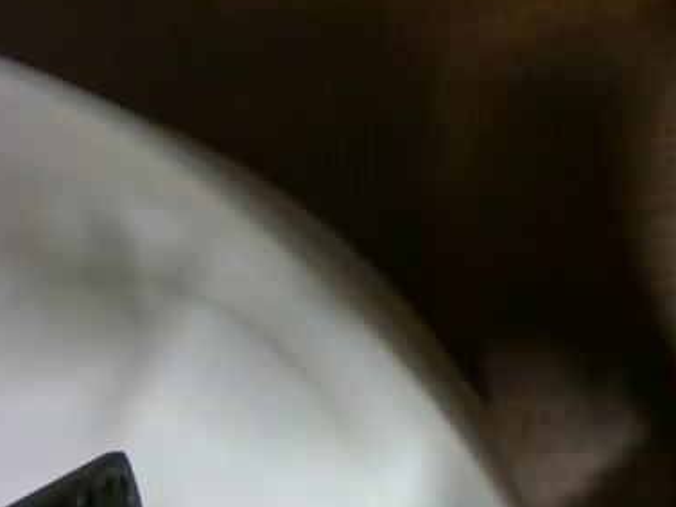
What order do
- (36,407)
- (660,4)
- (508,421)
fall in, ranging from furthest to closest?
1. (36,407)
2. (508,421)
3. (660,4)

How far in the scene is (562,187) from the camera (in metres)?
0.096

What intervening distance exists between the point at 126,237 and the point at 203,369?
0.032 metres

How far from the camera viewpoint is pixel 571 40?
0.091 m

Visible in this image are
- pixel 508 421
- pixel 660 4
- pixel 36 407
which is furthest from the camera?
pixel 36 407

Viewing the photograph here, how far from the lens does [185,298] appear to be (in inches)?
4.92

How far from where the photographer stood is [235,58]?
0.112 m

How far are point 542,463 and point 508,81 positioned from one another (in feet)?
0.236

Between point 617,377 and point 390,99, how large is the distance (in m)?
0.065

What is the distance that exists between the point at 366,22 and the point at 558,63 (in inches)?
1.32

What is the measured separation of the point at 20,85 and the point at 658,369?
136 mm

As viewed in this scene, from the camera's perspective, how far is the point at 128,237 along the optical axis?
0.413ft

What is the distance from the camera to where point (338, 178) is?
4.33 inches

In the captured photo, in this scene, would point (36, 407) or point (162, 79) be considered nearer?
point (162, 79)

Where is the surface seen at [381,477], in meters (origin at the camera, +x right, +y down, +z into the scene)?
(0.009, 0.047, 0.120)

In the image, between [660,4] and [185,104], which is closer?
[660,4]

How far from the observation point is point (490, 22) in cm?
9.5

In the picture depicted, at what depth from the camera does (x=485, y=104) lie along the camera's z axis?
0.098m

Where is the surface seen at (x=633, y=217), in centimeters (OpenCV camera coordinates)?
(5.0, -0.6, 9.3)

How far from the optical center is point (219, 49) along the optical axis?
0.369 feet

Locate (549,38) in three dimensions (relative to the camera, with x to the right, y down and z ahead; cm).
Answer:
(3.4, -3.5, 9.2)

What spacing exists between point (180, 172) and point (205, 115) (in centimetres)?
1.2
